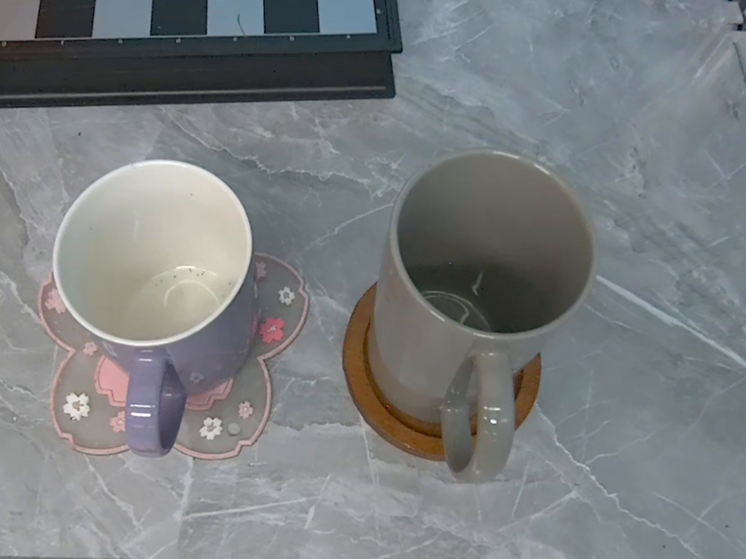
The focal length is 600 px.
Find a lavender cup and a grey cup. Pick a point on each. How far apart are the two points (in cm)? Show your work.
Lavender cup: pixel (151, 244), depth ≈ 31.5 cm
Grey cup: pixel (488, 266), depth ≈ 30.2 cm
Offset in the image plane ≈ 17.4 cm
Depth offset = 31.5 − 30.2 = 1.3 cm
Distance = √(offset in the image plane² + depth offset²) = √(17.4² + 1.3²) = 17.4 cm
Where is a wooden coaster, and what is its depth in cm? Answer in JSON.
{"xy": [417, 436], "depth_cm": 31.6}
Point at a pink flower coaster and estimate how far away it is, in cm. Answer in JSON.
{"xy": [229, 414], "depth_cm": 32.7}
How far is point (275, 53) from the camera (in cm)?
37.0
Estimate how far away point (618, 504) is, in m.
0.32
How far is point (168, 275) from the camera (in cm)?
34.3
